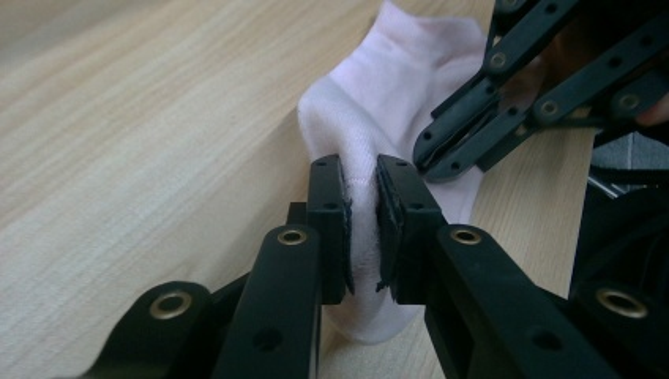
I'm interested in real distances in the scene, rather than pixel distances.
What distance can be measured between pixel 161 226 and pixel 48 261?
3.1 cm

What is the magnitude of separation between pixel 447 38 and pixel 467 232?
0.493ft

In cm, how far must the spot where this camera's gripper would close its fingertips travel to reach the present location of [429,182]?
3.8

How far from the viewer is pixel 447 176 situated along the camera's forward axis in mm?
129

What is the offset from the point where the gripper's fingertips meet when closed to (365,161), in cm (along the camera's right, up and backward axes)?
(-0.1, 1.0, 0.8)

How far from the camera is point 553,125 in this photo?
12.4cm

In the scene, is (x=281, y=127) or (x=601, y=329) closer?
(x=601, y=329)

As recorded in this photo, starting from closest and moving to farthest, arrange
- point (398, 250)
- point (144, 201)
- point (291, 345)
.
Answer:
point (291, 345) → point (398, 250) → point (144, 201)

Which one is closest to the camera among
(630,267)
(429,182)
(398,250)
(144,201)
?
(398,250)

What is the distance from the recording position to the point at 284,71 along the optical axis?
0.16 meters

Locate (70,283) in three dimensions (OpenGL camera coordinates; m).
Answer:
(-0.076, -0.027, -0.098)

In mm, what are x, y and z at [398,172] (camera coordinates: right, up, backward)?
(17, 5, -94)

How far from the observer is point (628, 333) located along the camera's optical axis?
5.1cm

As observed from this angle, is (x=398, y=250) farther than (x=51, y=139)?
No

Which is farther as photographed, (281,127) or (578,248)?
(578,248)

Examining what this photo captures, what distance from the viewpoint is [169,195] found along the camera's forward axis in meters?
0.12

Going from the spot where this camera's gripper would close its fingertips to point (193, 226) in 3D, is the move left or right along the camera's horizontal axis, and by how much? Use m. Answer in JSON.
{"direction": "left", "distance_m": 0.057}

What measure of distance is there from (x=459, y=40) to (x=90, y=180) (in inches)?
7.31

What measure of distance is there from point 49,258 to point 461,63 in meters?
0.19

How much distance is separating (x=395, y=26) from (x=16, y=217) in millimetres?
182

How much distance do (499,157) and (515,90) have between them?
0.217 feet

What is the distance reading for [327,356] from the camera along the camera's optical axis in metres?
0.10

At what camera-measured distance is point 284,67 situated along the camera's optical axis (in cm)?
16.4

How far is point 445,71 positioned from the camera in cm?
17.8

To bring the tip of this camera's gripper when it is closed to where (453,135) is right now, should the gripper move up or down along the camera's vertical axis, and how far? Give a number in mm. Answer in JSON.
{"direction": "up", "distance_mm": 23}

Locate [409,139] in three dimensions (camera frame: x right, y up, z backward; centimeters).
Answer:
(3.3, 2.2, -15.1)

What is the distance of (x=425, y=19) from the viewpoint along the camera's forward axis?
193 millimetres
